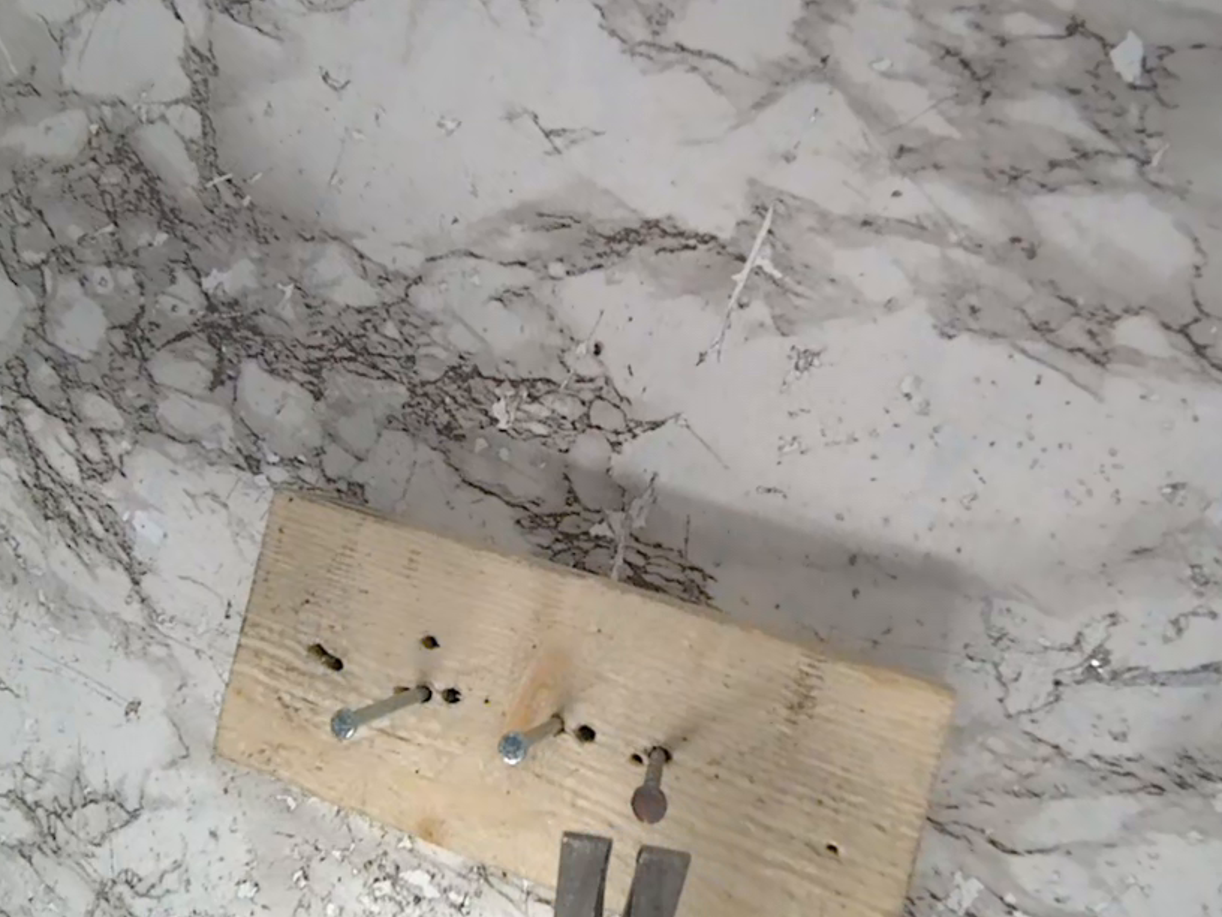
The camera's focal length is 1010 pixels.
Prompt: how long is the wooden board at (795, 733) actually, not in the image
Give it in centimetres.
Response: 19.8 cm.

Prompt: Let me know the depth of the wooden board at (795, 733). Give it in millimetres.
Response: 265 mm.

